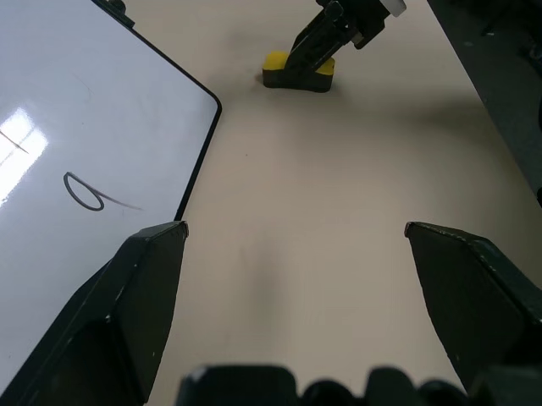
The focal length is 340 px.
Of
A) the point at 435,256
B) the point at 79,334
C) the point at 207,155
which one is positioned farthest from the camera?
the point at 207,155

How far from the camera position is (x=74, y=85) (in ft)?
0.67

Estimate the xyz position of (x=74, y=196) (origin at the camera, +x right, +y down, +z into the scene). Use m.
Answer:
(-0.108, -0.004, 0.181)

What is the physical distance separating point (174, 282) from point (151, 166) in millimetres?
156

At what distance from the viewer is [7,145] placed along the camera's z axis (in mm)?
168

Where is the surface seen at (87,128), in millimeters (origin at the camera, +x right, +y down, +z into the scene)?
(-112, -46, 202)

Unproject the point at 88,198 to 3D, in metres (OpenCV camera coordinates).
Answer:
(-0.103, -0.003, 0.187)

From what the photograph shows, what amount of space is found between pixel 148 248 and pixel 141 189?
15.6cm

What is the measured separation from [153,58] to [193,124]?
6.0cm

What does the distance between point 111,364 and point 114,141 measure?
181 mm

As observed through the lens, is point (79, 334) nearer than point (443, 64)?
Yes

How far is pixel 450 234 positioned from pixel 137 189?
0.612ft

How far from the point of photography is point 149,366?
0.07m

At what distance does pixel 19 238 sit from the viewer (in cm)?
15.6

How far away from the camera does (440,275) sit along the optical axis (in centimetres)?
8.3

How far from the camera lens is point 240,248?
218 millimetres

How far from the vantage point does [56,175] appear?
17.9 cm

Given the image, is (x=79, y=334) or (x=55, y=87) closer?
(x=79, y=334)

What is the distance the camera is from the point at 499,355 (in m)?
0.06

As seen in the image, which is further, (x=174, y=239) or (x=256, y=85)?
(x=256, y=85)

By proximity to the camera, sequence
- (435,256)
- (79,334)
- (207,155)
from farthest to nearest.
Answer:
(207,155) → (435,256) → (79,334)

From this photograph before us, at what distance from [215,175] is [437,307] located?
0.20 m

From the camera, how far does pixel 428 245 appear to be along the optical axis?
0.296ft
